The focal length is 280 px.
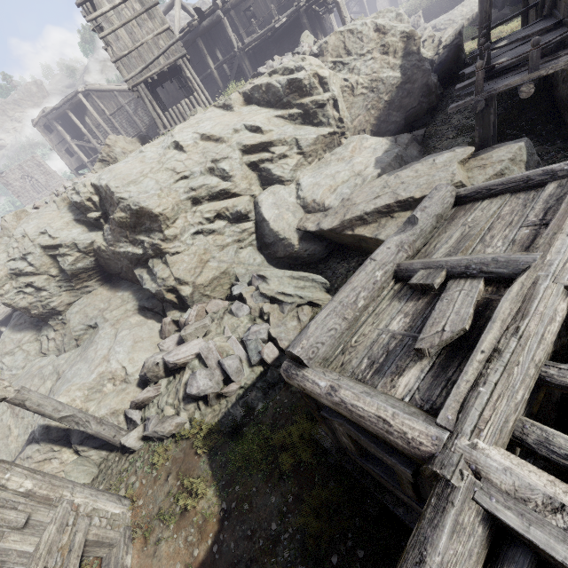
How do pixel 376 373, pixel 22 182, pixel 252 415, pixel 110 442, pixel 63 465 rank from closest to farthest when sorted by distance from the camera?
pixel 376 373 → pixel 252 415 → pixel 110 442 → pixel 63 465 → pixel 22 182

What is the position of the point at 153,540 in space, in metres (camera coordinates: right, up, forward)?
(-2.86, -5.60, 6.21)

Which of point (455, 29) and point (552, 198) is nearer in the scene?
point (552, 198)

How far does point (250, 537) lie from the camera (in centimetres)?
540

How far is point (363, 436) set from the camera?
3395mm

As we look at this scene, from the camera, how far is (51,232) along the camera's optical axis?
11.8 meters

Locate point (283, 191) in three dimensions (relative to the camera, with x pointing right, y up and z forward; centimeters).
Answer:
(-2, 377, 1153)

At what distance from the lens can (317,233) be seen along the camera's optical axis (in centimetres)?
984

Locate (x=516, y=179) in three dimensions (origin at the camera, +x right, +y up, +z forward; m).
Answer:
(3.72, 1.67, 4.55)

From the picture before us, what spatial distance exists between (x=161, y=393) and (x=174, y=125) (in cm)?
1561

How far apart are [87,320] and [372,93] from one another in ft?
55.4

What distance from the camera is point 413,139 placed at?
1334 cm

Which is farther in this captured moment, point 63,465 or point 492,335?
point 63,465

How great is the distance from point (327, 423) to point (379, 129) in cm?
1482

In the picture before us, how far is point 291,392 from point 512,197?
6.05 m

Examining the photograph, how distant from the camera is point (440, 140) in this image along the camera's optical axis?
42.7 feet

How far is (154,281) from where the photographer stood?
10781 mm

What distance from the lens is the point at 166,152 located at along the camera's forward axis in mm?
11438

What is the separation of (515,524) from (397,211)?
23.4 feet

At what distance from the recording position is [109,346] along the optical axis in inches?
426

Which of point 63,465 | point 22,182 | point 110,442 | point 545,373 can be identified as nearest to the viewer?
point 545,373

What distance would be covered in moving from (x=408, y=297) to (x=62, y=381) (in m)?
11.9

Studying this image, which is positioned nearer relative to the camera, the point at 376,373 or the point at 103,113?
the point at 376,373
